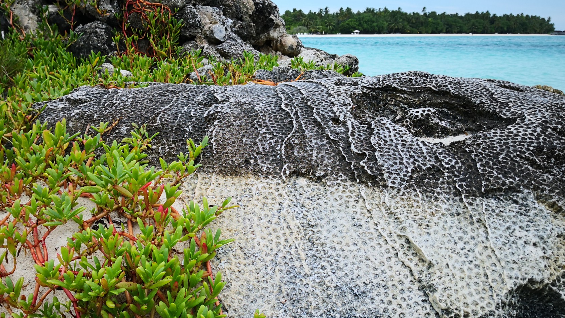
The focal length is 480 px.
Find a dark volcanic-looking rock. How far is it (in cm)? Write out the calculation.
Location: (92, 39)
Edges: (69, 48), (112, 32)
Span in pixels = √((112 - 69)² + (48 - 32)²) = 46 px
Real span ≈ 25.0 cm
Depth = focal length × real span / span in pixels = 480 × 25.0 / 46 = 260.9 cm
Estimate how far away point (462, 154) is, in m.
1.414
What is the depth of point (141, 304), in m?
1.127
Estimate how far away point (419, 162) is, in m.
1.401
